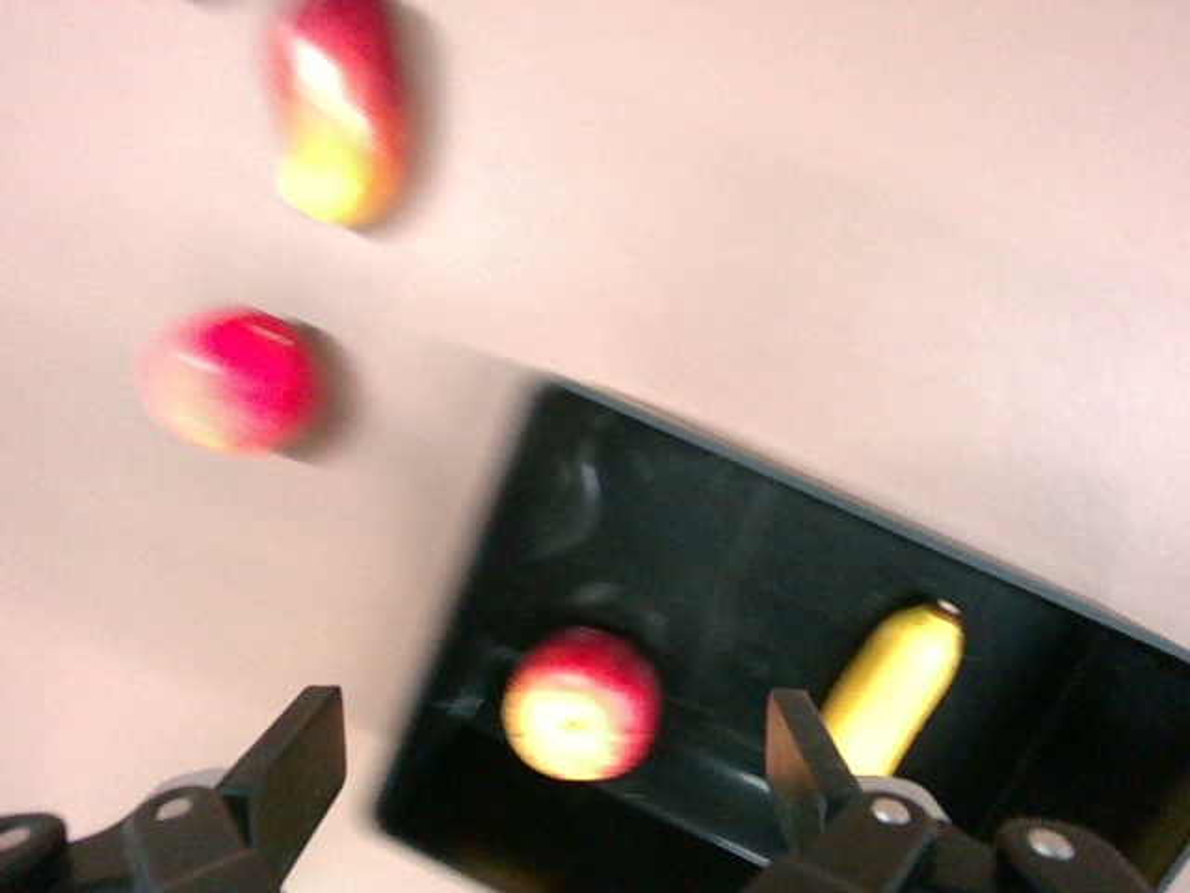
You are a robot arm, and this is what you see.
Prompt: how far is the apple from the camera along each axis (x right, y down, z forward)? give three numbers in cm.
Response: [-1.0, 12.2, 35.5]

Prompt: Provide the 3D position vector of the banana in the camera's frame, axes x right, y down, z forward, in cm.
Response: [14.5, 11.3, 35.2]

